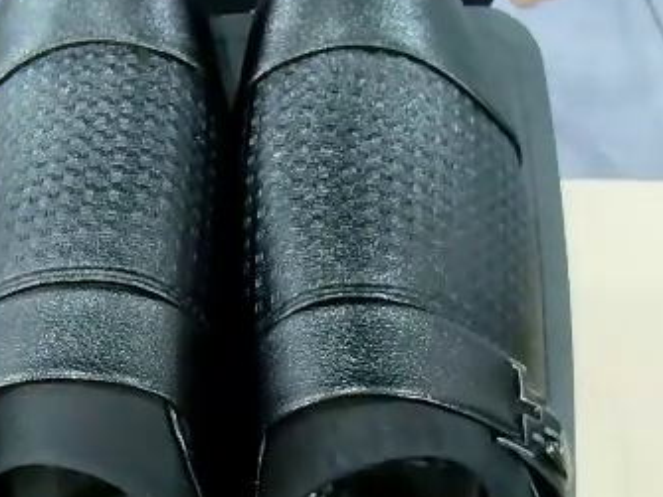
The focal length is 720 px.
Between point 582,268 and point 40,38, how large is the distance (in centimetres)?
27.2

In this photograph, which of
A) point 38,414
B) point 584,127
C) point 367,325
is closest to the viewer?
point 38,414

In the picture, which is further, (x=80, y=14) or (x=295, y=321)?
(x=80, y=14)

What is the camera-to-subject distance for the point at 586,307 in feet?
1.107

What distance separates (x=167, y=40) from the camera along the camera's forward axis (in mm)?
175

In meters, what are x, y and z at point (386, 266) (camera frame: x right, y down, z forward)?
(0.011, 0.004, 0.148)

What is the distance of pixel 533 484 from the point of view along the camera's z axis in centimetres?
14.0

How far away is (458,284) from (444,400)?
0.030 metres

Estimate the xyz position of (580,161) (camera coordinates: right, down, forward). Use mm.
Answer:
(456, -167, 1259)

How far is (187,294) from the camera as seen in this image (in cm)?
14.9

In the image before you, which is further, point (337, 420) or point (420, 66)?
point (420, 66)

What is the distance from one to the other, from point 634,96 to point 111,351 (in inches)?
54.60

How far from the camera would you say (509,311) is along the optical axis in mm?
160

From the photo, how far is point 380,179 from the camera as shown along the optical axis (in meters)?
0.157

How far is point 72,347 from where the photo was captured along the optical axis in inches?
5.24

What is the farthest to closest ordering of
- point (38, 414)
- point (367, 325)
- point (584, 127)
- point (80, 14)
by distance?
point (584, 127), point (80, 14), point (367, 325), point (38, 414)

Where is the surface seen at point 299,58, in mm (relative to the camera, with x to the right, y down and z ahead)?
(-7, -47, 174)

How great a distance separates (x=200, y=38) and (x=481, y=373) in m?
0.113

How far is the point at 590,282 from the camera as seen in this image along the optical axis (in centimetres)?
34.2

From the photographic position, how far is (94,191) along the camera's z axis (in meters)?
0.151

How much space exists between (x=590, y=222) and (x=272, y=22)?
22.8 centimetres

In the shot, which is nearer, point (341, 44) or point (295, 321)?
point (295, 321)

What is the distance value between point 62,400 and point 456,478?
0.076m
